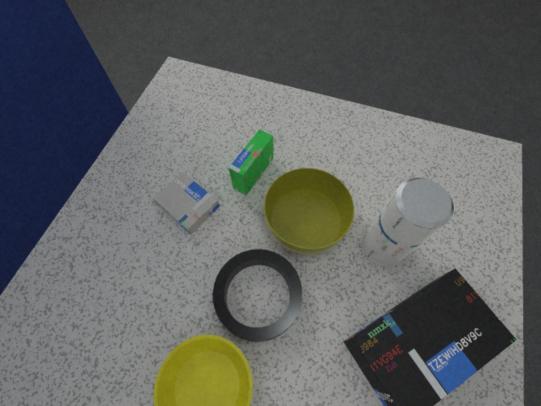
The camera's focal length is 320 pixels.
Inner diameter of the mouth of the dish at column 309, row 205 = 108 millimeters
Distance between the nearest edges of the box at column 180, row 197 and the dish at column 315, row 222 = 64 millimeters
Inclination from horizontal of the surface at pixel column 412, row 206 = 0°
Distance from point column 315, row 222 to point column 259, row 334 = 159 millimeters
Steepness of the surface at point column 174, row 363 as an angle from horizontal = 60°
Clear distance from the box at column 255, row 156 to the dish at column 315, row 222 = 33 millimeters
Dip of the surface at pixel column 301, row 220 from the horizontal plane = 0°
